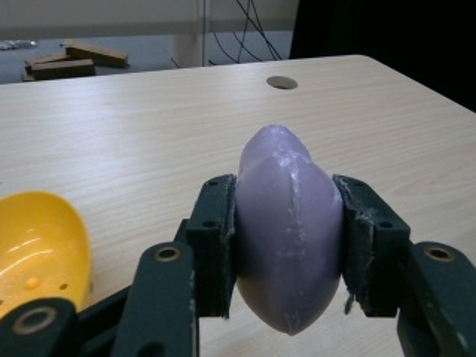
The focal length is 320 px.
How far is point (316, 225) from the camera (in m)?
0.080
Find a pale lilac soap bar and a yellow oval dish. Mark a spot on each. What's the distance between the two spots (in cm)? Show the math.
Pale lilac soap bar: pixel (289, 204), depth ~ 7.8 cm
Yellow oval dish: pixel (15, 250), depth ~ 20.9 cm
Offset in the image plane ~ 17.0 cm
Depth offset = 20.9 - 7.8 = 13.1 cm
Distance = sqrt(offset in the image plane**2 + depth offset**2) = sqrt(17.0**2 + 13.1**2) = 21.5 cm
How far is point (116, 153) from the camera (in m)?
0.328
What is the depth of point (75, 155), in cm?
31.8
